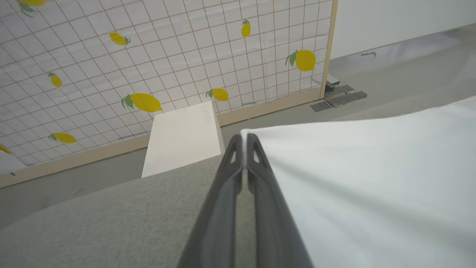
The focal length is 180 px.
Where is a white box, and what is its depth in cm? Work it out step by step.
Pixel: (182, 141)
Opposite edges: (147, 147), (219, 125)
Span in the image = sqrt((219 - 147)^2 + (147 - 125)^2) = 75 px
Physical span ≈ 23.1 cm
Depth = focal length * physical span / span in the image = 180 * 23.1 / 75 = 55.4 cm
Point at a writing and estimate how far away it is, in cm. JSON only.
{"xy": [206, 112], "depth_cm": 62.8}
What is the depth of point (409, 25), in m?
0.845
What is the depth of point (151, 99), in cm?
61.9
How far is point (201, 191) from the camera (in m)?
0.176
